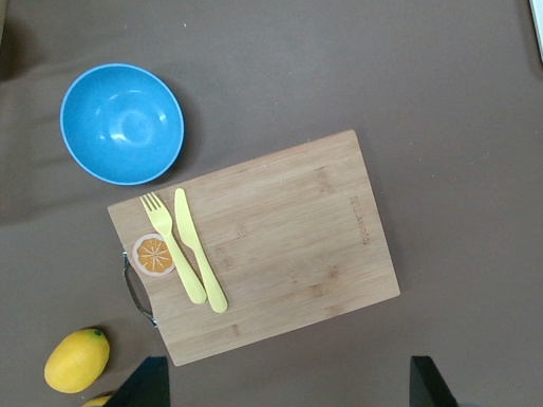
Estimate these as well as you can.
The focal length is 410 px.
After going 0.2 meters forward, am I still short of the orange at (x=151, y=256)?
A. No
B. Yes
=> B
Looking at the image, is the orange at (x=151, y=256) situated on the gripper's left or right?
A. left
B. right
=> A
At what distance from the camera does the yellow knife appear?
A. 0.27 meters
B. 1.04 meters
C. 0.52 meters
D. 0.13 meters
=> C
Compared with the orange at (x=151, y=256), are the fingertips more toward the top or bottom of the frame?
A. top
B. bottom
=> B
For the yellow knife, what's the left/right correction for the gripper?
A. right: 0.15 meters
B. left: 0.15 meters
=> B
